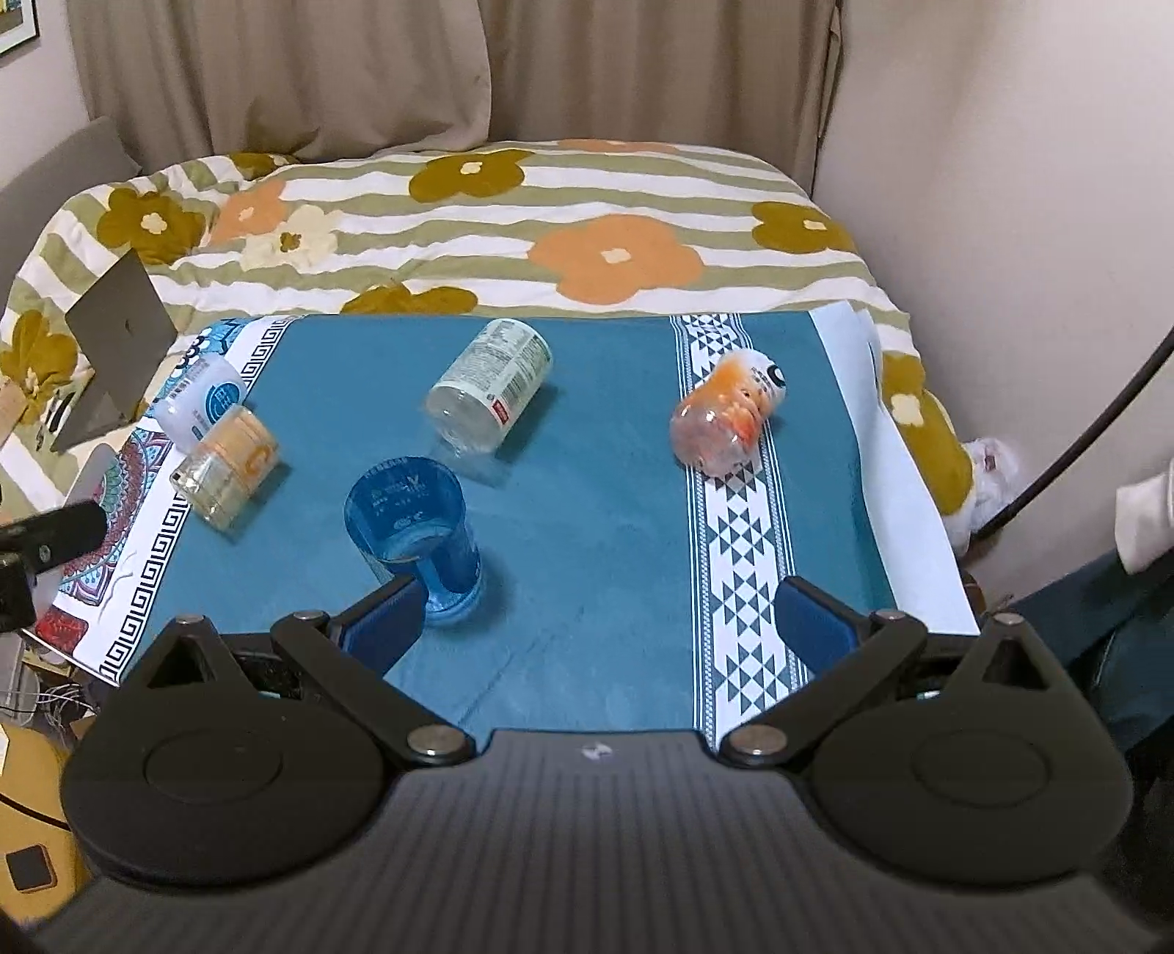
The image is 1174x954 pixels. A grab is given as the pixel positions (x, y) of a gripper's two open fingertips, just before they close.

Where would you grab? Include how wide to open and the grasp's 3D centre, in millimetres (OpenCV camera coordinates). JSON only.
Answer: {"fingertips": [[678, 387], [785, 442]], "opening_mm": 89, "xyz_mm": [98, -27, 386]}

